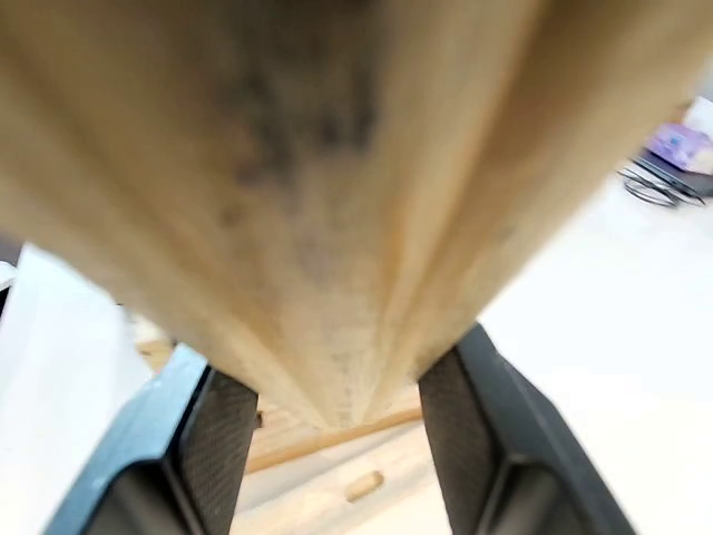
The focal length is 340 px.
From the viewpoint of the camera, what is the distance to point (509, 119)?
37 mm

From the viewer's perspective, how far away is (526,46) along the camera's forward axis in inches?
1.26

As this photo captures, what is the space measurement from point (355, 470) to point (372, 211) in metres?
0.25

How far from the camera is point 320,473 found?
0.789 ft

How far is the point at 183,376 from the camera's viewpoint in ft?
0.21

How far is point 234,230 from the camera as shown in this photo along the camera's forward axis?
0.143 ft

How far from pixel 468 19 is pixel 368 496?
265mm

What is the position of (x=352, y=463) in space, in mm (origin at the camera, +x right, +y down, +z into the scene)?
(1, 129, 247)

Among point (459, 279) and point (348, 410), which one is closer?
point (459, 279)

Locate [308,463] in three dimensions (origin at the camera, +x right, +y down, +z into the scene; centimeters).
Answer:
(-3.1, 12.7, 24.4)

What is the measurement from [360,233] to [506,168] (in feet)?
0.06

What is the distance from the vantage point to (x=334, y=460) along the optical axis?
0.25m

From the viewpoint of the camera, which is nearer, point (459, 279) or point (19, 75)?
point (19, 75)

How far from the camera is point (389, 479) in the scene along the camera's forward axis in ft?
0.80

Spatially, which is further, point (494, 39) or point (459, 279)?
point (459, 279)

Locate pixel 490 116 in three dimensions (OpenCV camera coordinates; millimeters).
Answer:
(15, -18, 37)

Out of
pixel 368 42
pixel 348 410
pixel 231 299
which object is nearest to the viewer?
pixel 368 42

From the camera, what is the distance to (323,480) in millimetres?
237

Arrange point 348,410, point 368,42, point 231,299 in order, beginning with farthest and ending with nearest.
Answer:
point 348,410 > point 231,299 > point 368,42

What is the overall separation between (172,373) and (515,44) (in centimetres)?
7.1

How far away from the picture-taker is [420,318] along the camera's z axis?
0.201 feet

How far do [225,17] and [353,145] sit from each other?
0.02 metres
